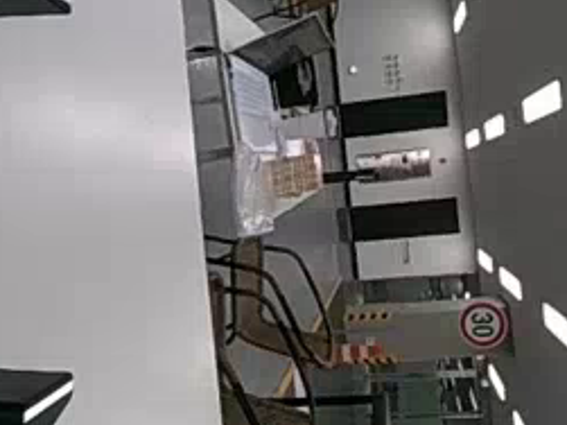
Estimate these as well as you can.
whether point (229,62) is farther from the viewer than point (41,168)
A) Yes
B) No
A) Yes

depth of point (554,48)
A) 440 cm
B) 281 cm
C) 115 cm
D) 180 cm
A) 440 cm

Point (421,333) is how far from point (114,220)?
A) 1625 cm
B) 776 cm
C) 1123 cm
B) 776 cm

Point (114,220) closer than 69 cm to the lens?
A) Yes
B) No
A) Yes

Answer this for the image: point (421,333) closer to the camera than point (466,380)?
A) No
B) Yes
B) Yes

What's the distance to point (23,337) from the camera position?
A) 73 cm
B) 33 cm
C) 160 cm
D) 352 cm
B) 33 cm

Point (229,62) is how far from point (23,337)?
A) 199 cm
B) 96 cm
B) 96 cm

